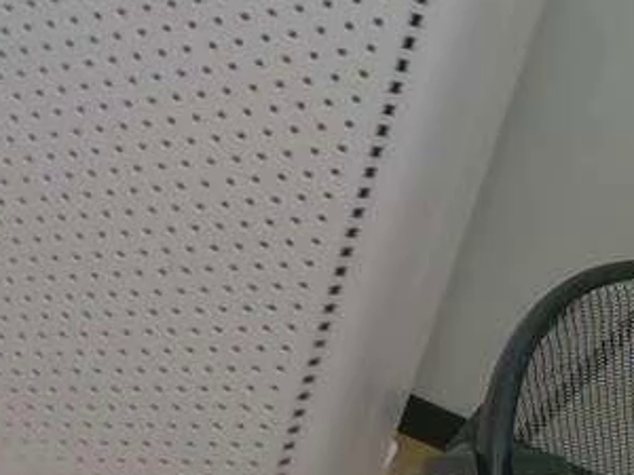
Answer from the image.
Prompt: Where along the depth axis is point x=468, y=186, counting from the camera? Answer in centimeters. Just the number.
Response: 71.6

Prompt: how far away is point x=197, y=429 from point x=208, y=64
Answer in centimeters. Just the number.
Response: 26.1

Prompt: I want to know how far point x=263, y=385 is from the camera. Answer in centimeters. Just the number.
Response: 59.3

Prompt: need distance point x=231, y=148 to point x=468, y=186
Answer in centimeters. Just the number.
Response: 24.1

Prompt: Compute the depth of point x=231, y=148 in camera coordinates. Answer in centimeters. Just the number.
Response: 56.4

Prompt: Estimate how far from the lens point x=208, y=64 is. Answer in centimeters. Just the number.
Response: 55.7

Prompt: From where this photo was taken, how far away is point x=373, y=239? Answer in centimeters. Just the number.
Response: 55.1

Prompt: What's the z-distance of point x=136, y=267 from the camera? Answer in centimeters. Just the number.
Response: 61.3

